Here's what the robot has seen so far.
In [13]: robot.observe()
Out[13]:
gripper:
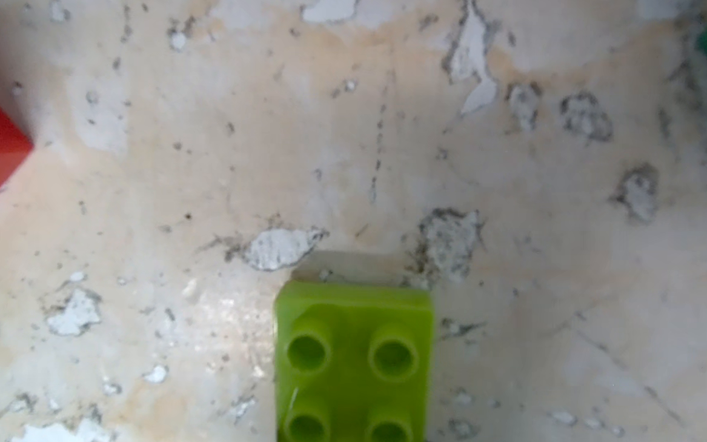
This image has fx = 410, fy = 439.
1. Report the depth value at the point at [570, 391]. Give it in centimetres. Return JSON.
{"result_cm": 9.0}
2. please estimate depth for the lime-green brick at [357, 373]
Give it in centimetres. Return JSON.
{"result_cm": 7.8}
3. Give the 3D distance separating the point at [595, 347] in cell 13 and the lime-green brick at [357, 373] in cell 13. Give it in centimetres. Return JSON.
{"result_cm": 5.1}
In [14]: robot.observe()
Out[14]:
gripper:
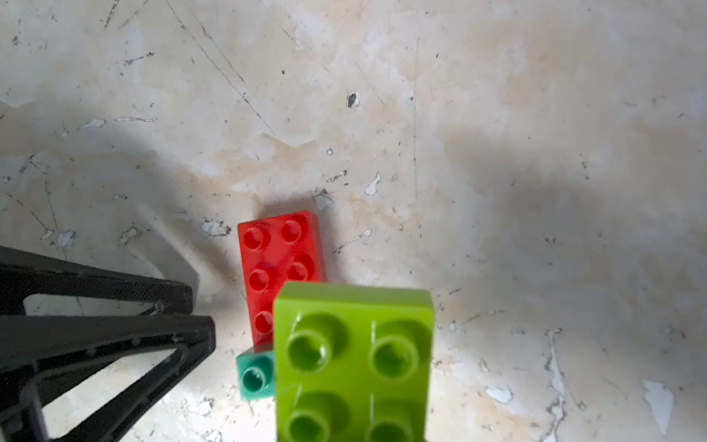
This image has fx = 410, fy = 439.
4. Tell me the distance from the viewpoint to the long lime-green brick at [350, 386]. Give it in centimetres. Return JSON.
{"result_cm": 7.8}
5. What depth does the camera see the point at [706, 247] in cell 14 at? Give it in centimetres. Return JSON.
{"result_cm": 17.3}
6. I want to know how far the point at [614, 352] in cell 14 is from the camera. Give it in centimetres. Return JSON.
{"result_cm": 17.2}
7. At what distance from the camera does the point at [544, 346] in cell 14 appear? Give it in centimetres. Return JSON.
{"result_cm": 17.4}
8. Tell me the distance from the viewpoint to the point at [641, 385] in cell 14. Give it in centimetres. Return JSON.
{"result_cm": 17.0}
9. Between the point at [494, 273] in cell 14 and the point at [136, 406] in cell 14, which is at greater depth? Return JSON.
{"result": "point at [494, 273] in cell 14"}
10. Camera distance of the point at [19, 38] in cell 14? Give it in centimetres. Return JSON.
{"result_cm": 20.6}
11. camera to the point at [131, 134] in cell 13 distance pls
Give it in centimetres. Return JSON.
{"result_cm": 8.4}
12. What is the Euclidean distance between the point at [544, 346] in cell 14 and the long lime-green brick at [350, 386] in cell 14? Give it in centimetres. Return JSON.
{"result_cm": 12.7}
